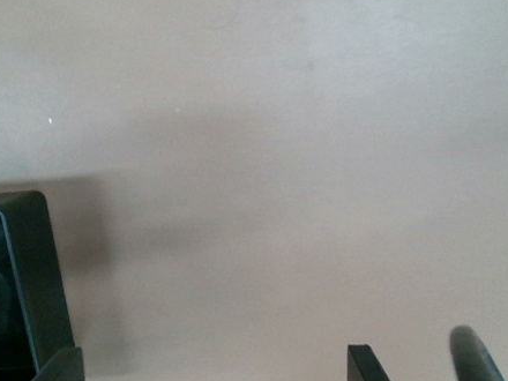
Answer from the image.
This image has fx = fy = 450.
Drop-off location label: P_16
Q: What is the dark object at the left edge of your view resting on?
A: It appears to be resting on a plain, pale grey surface.
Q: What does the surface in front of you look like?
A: It is a plain, smooth, light grey surface with a few tiny specks.
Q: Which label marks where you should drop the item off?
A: P_16
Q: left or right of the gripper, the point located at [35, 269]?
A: Left.
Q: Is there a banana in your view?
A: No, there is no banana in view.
